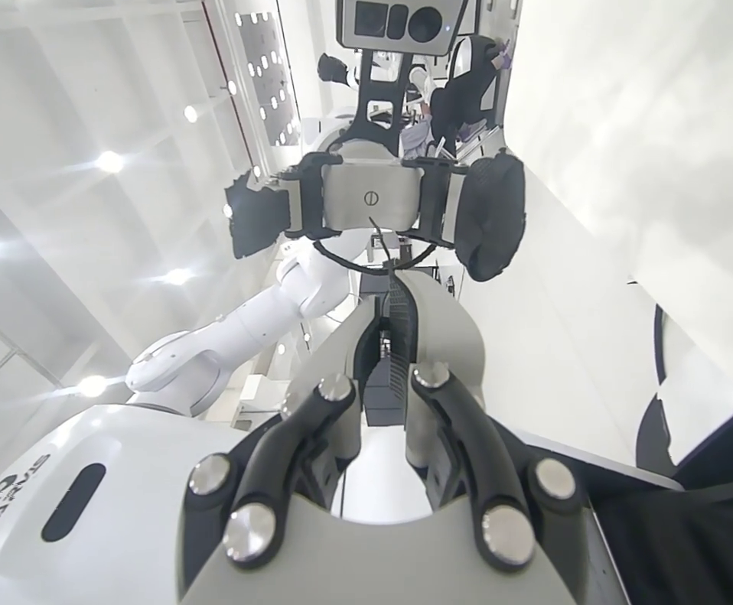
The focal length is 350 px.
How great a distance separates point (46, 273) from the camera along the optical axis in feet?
13.460

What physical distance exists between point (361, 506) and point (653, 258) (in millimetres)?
333

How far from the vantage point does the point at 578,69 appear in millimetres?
325

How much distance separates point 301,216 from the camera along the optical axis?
0.188 metres

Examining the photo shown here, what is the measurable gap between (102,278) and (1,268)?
86.3 centimetres

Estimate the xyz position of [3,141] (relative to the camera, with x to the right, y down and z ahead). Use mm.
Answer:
(-3740, -1679, 3681)

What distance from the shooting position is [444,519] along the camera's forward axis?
62mm

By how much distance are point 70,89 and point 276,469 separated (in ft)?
19.565

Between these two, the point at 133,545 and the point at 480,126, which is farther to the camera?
the point at 480,126

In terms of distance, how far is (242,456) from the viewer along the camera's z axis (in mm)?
78

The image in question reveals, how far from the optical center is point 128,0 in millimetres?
4772

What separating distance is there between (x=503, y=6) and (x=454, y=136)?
99.7 cm

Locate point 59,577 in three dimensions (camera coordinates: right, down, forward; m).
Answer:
(-0.268, 0.240, 0.322)

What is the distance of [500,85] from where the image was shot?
235.5cm

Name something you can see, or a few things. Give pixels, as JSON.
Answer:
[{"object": "zip tie", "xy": [384, 244]}]

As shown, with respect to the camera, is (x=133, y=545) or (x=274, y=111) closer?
(x=133, y=545)

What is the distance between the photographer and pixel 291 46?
6159mm

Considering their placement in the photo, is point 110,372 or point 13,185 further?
point 110,372
